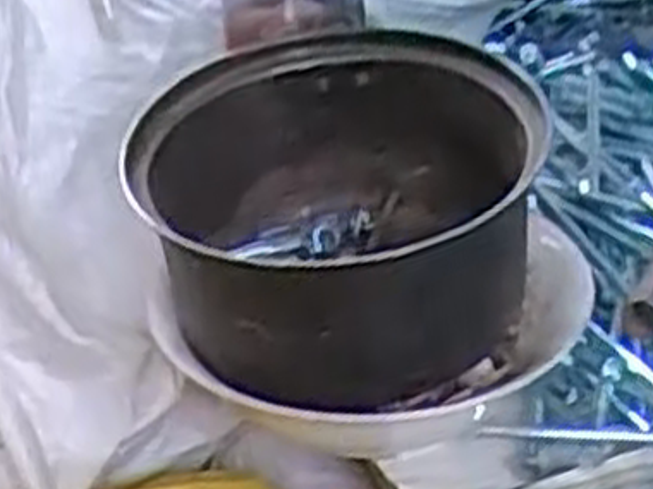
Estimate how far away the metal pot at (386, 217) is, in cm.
60.9
